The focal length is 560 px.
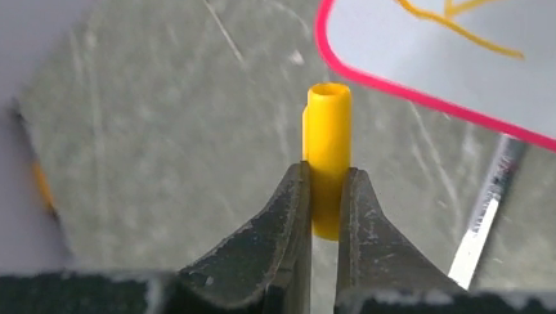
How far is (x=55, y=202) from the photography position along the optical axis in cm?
66.4

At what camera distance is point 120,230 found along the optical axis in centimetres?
59.8

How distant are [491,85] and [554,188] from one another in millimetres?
142

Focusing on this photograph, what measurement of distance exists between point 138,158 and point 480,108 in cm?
41.3

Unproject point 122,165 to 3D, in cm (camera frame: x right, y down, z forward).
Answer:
(-15.9, 0.7, 61.3)

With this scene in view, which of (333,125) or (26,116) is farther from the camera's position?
(26,116)

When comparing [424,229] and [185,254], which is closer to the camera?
[424,229]

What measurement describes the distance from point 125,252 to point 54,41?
29.7cm

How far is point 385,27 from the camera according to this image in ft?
0.883

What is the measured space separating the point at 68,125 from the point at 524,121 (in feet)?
1.790

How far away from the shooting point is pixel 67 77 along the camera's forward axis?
69.2 cm

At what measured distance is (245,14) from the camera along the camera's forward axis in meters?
0.552

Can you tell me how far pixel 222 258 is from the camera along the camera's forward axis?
8.8cm

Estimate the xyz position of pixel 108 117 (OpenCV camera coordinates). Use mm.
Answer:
(-182, -44, 638)

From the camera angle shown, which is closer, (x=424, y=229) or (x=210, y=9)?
(x=424, y=229)

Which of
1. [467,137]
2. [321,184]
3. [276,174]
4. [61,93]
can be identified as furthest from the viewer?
[61,93]

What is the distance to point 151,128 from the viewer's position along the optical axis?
1.963 feet

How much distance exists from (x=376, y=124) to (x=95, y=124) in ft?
1.127

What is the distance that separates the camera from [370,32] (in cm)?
26.9

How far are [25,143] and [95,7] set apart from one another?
0.672 feet

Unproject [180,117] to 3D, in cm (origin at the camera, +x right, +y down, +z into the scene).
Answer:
(-9.5, -4.0, 57.7)

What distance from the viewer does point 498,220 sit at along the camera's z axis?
0.385m

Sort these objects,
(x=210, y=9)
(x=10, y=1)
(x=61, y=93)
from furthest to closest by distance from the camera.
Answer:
(x=61, y=93)
(x=10, y=1)
(x=210, y=9)
